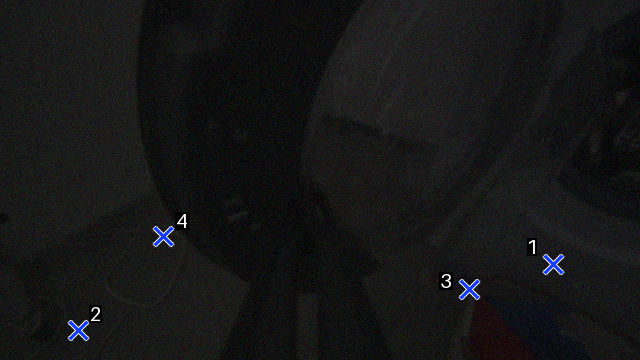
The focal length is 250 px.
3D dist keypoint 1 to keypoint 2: 103.3 centimeters
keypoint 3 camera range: 59.9 centimeters
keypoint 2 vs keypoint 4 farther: keypoint 4
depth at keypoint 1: 46.6 centimeters
